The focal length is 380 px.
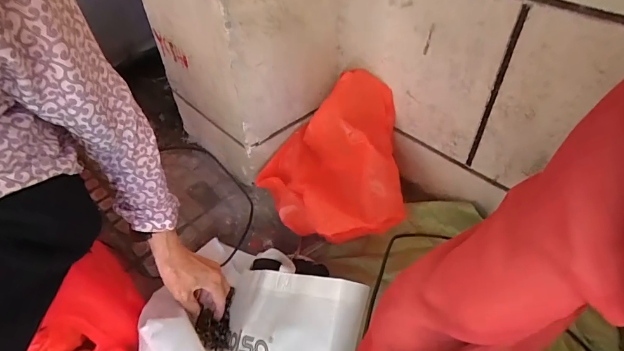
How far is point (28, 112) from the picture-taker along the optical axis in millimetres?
373

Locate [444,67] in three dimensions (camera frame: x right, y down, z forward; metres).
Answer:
(0.208, -0.169, 0.604)

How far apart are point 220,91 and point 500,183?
1.659 ft

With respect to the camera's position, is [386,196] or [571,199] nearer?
[571,199]

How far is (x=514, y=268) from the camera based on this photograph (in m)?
0.23

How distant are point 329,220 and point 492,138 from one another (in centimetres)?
29.3

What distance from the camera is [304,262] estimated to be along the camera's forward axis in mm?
636

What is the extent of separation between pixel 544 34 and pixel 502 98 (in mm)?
109

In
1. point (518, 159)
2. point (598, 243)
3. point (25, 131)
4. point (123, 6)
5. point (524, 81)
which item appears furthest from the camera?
point (123, 6)

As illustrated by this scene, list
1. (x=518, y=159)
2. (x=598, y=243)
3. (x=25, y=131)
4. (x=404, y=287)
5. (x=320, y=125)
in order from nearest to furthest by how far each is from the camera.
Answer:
(x=598, y=243) → (x=404, y=287) → (x=25, y=131) → (x=518, y=159) → (x=320, y=125)

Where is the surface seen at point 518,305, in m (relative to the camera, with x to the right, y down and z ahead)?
(0.125, 0.078, 0.234)

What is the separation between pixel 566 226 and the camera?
198mm

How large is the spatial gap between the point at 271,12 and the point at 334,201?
31.3 centimetres

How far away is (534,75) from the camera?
51.4 cm

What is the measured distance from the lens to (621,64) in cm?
44.2

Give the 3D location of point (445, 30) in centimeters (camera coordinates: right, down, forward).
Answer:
(19.7, -21.3, 56.5)

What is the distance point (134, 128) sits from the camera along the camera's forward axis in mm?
470

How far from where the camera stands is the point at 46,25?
1.022 feet

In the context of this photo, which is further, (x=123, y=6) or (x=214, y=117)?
(x=123, y=6)

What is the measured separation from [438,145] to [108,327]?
61.3 cm

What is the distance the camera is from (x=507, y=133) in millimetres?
594

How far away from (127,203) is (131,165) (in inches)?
2.71

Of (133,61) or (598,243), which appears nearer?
(598,243)
